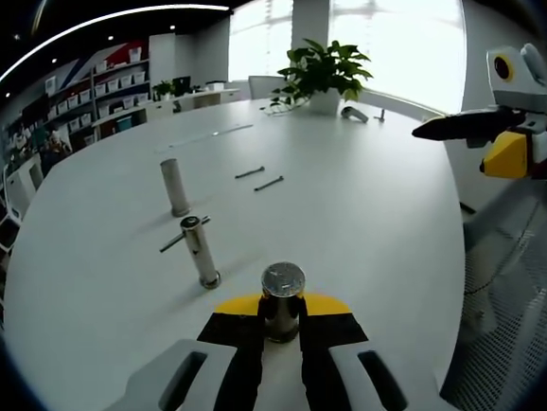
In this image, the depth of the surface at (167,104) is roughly 89.5 inches.
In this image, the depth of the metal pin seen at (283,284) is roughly 3.4 inches.
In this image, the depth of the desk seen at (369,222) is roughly 8.4 inches.
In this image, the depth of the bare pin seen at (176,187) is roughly 7.8 inches.
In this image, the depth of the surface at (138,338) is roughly 3.9 inches.
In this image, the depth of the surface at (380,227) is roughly 8.1 inches.
